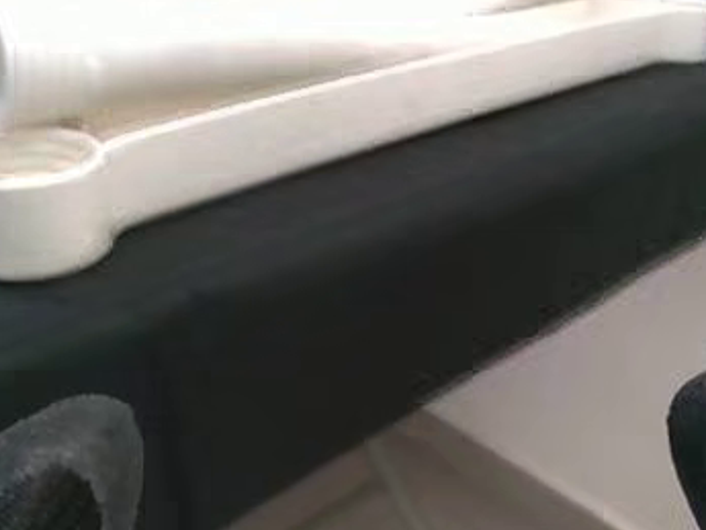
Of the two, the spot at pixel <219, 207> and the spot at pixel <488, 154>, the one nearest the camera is the spot at pixel <219, 207>.
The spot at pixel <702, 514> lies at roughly 0.092 m from the camera.
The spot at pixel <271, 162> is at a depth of 0.333 m.
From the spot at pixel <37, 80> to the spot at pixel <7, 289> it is 0.069 m.
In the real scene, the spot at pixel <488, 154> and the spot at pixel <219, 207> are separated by 0.130 m, point to point.
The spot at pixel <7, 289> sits 0.258 m from the camera.
